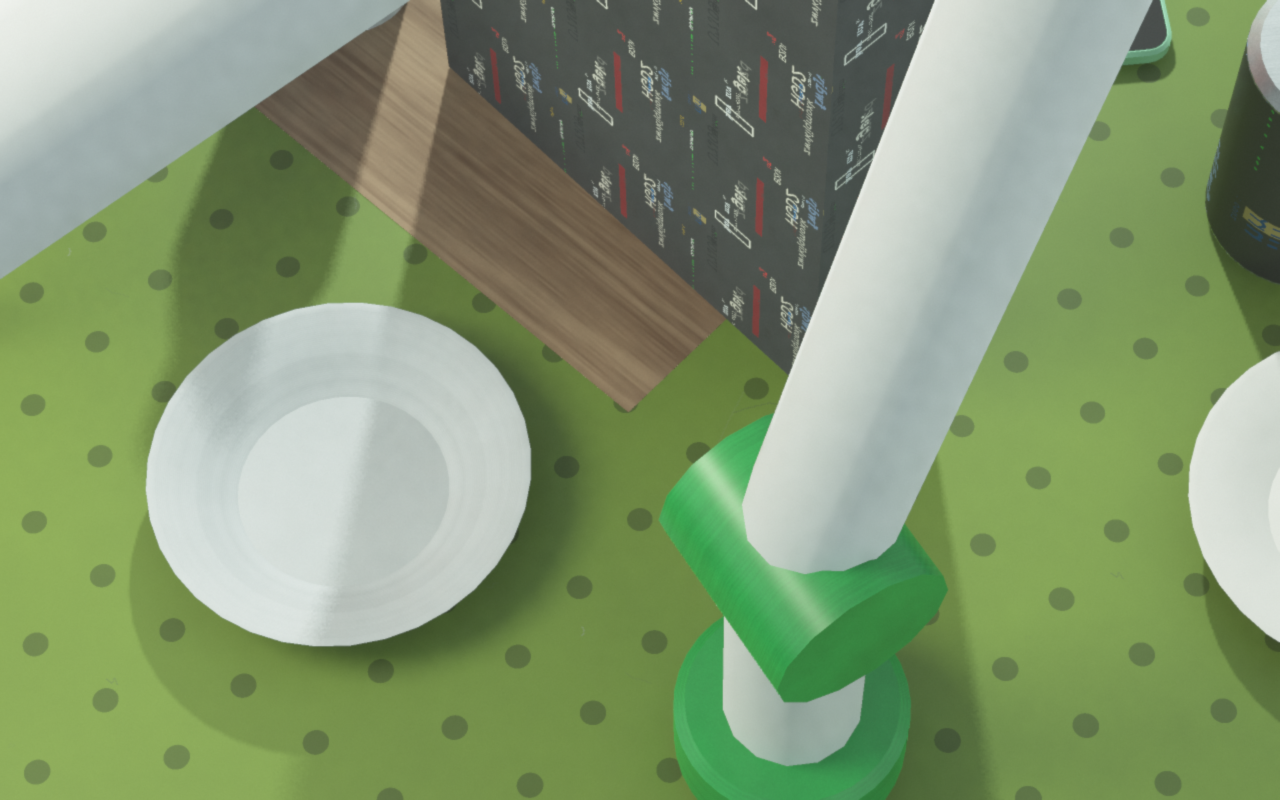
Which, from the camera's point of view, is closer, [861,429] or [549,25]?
[861,429]

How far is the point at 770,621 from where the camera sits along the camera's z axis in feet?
2.929

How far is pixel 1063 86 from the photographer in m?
0.710

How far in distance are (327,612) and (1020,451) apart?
264 millimetres

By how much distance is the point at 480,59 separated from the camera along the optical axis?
116.3 cm

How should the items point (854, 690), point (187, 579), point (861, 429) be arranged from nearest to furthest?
1. point (861, 429)
2. point (854, 690)
3. point (187, 579)

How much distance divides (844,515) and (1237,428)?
286mm

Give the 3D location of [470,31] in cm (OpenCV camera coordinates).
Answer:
(-6.6, -14.3, 115.2)

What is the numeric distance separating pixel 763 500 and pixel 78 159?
33.3cm

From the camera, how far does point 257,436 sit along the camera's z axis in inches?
43.83

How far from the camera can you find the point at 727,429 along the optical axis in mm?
1116

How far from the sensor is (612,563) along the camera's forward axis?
109.1cm

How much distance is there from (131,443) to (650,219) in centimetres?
21.4

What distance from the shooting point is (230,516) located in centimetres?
109.6

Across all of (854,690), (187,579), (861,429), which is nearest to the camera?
(861,429)

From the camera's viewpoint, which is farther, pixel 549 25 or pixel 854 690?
pixel 549 25

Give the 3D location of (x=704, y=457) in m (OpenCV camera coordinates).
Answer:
(0.020, 0.018, 0.909)

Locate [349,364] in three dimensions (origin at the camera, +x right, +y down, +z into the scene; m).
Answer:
(-0.110, -0.013, 1.121)

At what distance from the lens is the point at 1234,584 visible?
106.4cm

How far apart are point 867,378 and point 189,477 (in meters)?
0.366

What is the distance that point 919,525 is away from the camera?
109.6 cm

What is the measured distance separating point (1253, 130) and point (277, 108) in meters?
0.385
